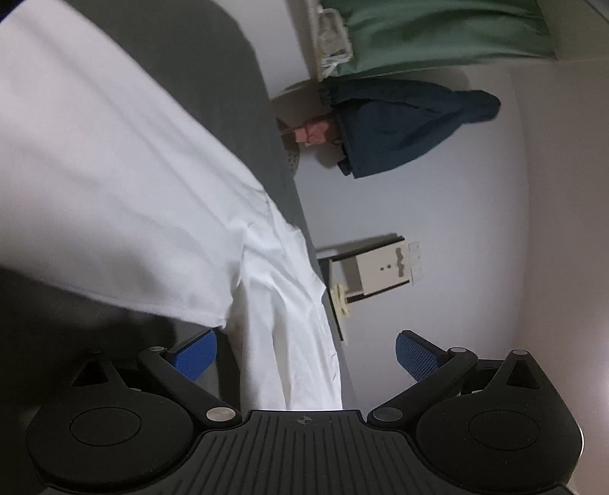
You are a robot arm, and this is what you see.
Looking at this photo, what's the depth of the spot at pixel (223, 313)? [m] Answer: 0.182 meters.
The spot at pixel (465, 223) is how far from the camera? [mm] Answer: 1810 millimeters.
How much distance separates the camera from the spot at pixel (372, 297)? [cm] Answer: 209.8 centimeters.
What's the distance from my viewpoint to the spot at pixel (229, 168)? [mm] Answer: 221 millimeters.
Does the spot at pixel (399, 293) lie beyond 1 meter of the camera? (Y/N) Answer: Y.
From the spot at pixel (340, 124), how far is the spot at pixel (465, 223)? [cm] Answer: 120.1 centimeters.
